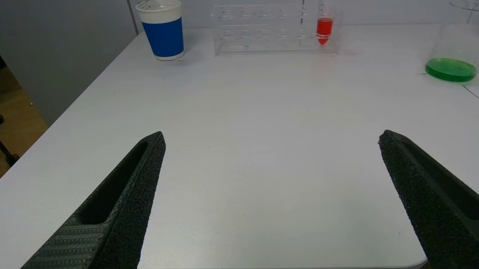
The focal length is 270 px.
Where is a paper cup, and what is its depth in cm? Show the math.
Pixel: (159, 17)
Edge pixels: (145, 31), (181, 28)
Apparent size = sqrt((181 - 145)^2 + (31 - 28)^2) = 36 px
Real size: about 6.4 cm
Distance from the camera = focal length * real size / apparent size = 270 * 6.4 / 36 = 48.0 cm
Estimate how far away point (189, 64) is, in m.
0.506
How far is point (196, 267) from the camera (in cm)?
21.6
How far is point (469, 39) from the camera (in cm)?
38.9
